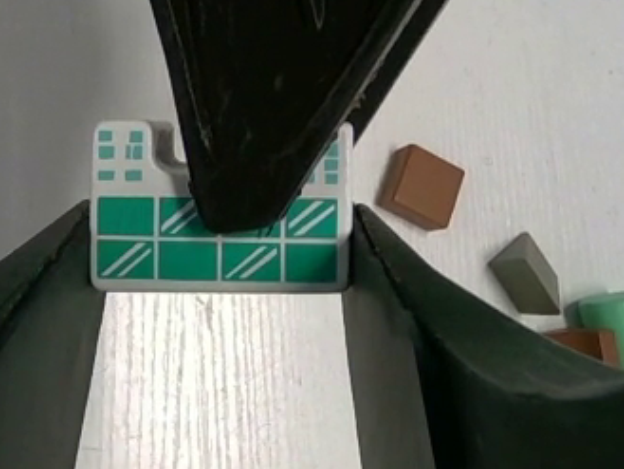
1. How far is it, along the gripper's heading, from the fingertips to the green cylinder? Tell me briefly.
Around 2.7 in to go.
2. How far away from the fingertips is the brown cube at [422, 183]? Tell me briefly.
Around 7.8 in to the brown cube at [422, 183].
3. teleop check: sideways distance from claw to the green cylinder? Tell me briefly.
Should be 6.7 in to the right.
